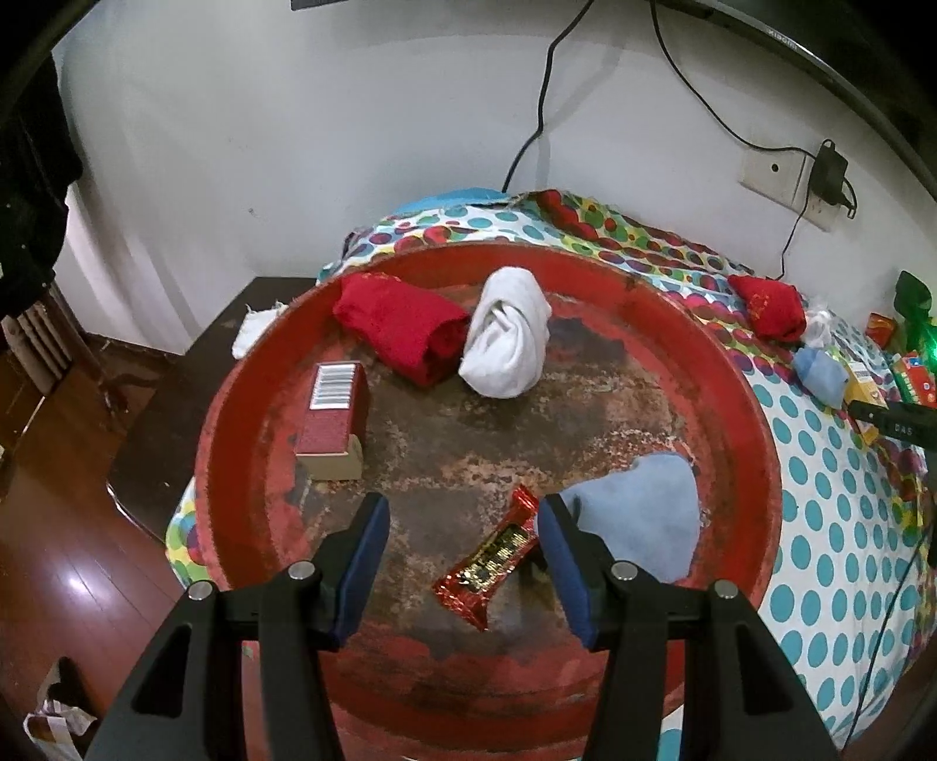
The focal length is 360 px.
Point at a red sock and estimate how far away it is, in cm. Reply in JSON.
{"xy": [414, 328], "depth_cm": 19.5}
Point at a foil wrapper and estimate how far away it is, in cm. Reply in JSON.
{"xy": [467, 590], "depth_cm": 13.4}
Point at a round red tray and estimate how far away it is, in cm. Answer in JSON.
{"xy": [636, 379], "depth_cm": 22.9}
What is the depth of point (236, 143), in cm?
38.8
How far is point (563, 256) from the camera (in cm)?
26.3
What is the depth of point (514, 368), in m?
0.173
